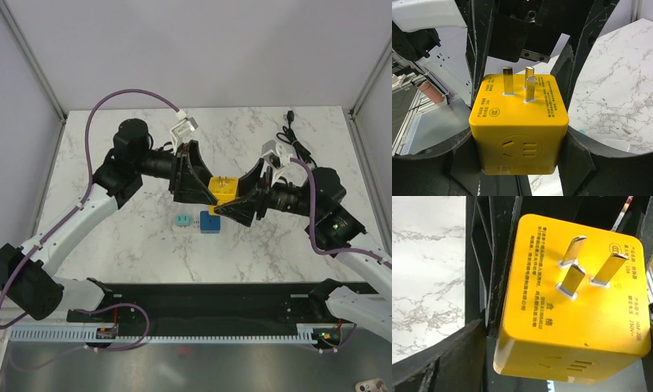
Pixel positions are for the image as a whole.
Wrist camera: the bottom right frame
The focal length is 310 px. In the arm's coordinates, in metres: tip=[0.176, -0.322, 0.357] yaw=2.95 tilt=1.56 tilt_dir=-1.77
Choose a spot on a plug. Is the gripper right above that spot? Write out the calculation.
Plug: pixel (572, 320)
Spot straight below the gripper: (561, 325)
Error right in the image ~ -0.011 m, after correcting for the viewing angle (in raw pixels, the point is right of the landing spot)
Error up in the image ~ -0.015 m
Image right, in the arm's axes = (cos(yaw), sin(yaw)) = (cos(2.95), sin(2.95)) = (-0.982, 0.190)
Image up, in the arm's axes = (-sin(yaw), cos(yaw)) = (-0.190, -0.982)
Move = error right * image right + error up * image up = -0.011 * (-0.982, 0.190) + (-0.015) * (-0.190, -0.982) = (0.014, 0.013) m
Target = tip + move = (0.176, -0.322) + (0.014, 0.013) = (0.190, -0.309) m
Distance to move = sqrt(0.014**2 + 0.013**2) = 0.019 m
Lined up (within 0.02 m)? 0.019 < 0.02, so yes
